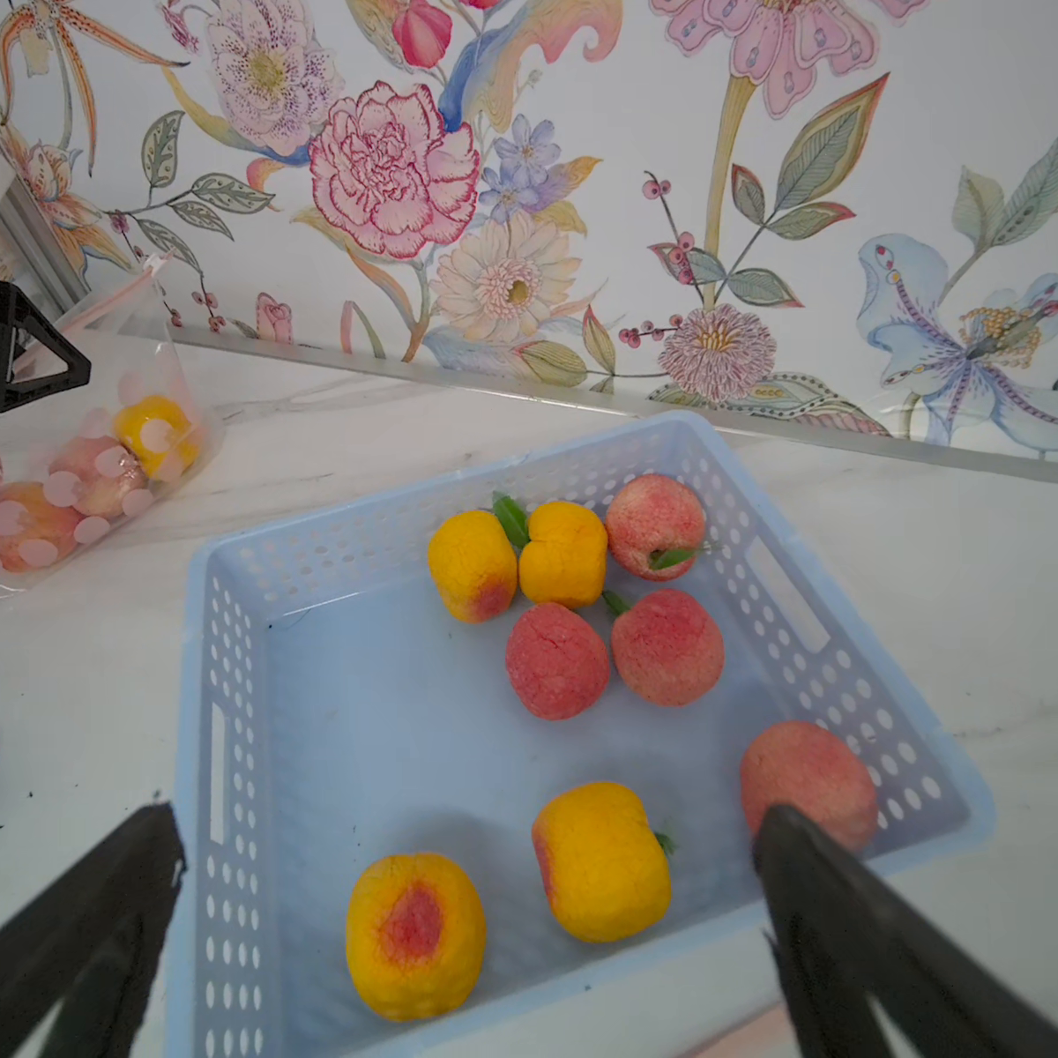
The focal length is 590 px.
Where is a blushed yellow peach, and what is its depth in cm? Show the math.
Position in the image: (416, 935)
Edge pixels: (346, 937), (485, 937)
Size in the image = 485 - 346 = 139 px
True size: about 6.0 cm
Depth = focal length * true size / size in the image = 590 * 6.0 / 139 = 25.5 cm
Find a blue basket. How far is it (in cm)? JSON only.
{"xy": [220, 641], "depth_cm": 34.6}
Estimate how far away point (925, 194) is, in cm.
39.0
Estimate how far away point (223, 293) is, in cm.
62.7
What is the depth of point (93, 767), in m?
0.372
